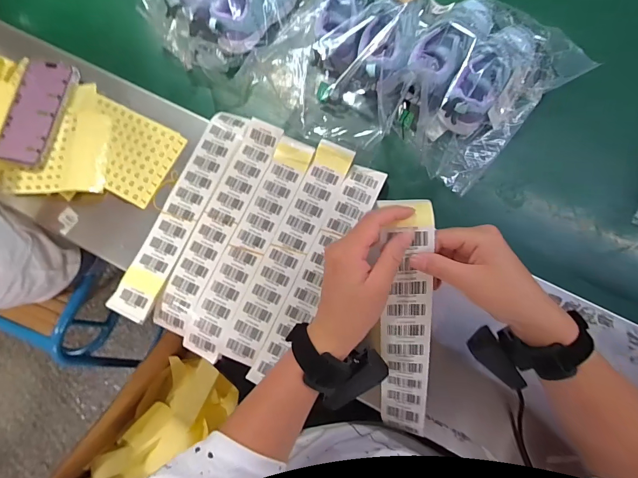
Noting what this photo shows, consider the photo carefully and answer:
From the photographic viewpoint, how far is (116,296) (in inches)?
19.80

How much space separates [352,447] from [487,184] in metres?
0.389

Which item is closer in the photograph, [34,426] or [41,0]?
[41,0]

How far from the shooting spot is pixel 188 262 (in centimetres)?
51.2

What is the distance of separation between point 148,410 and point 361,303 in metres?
0.789

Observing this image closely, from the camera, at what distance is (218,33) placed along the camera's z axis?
56.2 centimetres

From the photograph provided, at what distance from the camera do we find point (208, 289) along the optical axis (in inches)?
19.81

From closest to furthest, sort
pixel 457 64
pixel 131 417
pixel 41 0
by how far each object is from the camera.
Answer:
pixel 457 64 < pixel 41 0 < pixel 131 417

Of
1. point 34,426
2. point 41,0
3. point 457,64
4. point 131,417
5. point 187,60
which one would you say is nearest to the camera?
point 457,64

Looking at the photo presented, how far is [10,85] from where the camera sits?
579 millimetres

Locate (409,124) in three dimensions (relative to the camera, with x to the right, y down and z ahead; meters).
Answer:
(0.131, -0.166, 0.548)

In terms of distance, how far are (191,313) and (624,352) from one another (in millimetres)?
537

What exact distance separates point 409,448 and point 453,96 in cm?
44.1

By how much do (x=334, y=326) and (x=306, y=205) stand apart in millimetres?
216

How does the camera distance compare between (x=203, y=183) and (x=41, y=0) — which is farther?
(x=41, y=0)

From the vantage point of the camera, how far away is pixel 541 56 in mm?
517

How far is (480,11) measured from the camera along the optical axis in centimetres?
53.0

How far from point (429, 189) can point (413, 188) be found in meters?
0.022

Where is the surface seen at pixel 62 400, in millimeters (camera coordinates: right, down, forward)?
(-747, 472, 1142)

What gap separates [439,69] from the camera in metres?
0.514

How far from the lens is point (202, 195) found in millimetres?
527

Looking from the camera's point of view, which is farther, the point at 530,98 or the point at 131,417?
the point at 131,417

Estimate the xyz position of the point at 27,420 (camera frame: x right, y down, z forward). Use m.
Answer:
(-0.838, 0.522, 1.132)
